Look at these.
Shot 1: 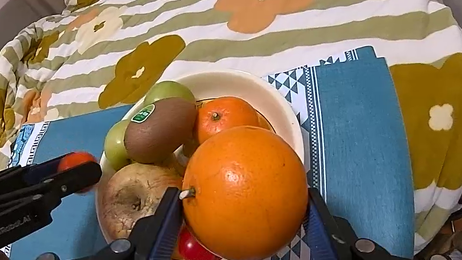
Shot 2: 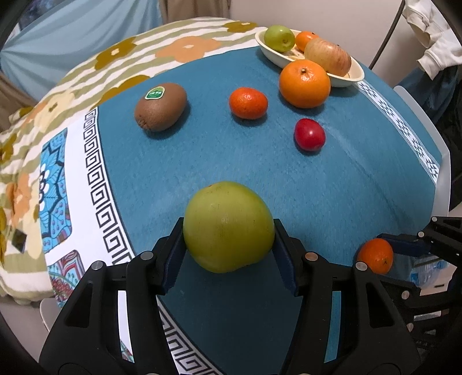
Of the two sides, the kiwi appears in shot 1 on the left.
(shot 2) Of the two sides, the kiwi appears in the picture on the left.
